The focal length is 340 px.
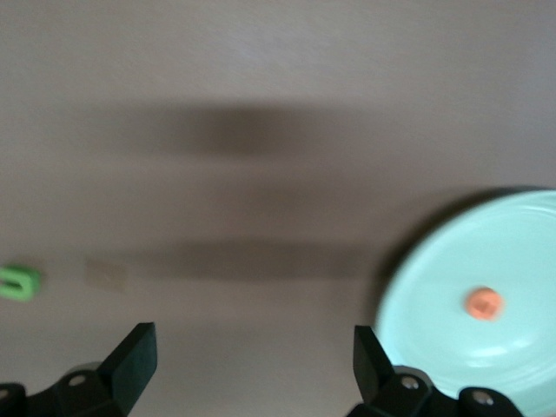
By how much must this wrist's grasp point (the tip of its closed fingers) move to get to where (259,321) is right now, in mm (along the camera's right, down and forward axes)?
(-6, 28, 101)

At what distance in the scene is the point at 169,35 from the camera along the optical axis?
0.197 m

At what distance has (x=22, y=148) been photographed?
218mm

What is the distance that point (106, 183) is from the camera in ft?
0.743

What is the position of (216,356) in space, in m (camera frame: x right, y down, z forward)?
(-0.052, 0.121, 0.276)

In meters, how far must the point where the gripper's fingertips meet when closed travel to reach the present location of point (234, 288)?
0.095

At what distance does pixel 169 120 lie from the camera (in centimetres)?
21.3

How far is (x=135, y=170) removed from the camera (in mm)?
224

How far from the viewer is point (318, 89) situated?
209 millimetres

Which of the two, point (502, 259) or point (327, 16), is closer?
point (327, 16)

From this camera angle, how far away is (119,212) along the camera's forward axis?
0.766 feet

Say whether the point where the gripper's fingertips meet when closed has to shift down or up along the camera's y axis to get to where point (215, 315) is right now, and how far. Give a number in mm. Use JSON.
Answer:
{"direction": "down", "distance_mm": 23}

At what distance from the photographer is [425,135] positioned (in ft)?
0.718

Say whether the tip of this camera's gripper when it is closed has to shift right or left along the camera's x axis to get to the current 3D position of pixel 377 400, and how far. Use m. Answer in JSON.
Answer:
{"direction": "right", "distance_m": 0.039}

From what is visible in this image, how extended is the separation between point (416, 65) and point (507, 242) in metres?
0.141

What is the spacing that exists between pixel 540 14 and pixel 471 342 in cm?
23.3

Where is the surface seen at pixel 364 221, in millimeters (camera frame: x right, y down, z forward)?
(59, 9, 238)

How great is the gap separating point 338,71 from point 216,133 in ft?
0.279

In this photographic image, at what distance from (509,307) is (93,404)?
28.4 centimetres

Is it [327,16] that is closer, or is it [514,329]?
[327,16]

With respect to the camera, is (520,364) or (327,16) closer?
(327,16)

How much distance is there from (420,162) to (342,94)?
0.230ft

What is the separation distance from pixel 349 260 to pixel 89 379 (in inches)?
7.13

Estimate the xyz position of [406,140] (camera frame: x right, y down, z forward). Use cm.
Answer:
(8.2, -4.6, 22.0)

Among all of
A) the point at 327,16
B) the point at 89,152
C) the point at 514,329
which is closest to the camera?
the point at 327,16

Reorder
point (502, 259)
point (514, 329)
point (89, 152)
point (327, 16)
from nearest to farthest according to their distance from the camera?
point (327, 16) → point (89, 152) → point (502, 259) → point (514, 329)

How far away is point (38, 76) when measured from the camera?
0.203 meters
